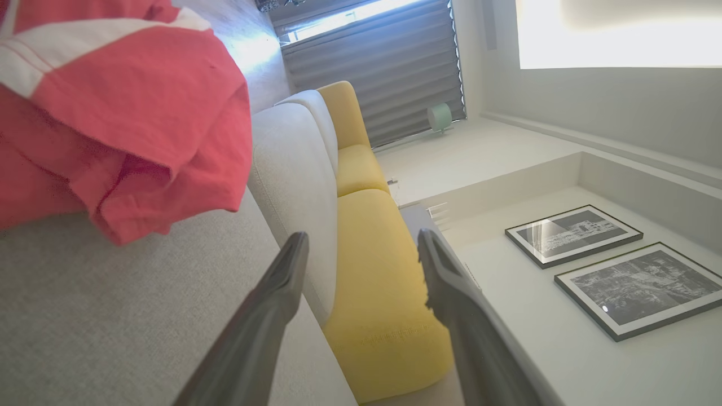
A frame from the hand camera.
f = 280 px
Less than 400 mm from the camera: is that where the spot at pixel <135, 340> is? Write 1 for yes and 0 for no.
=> 1
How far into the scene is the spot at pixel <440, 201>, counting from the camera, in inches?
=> 83.6 in
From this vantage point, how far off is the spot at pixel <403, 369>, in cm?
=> 83.6 cm
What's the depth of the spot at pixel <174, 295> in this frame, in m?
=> 0.217 m
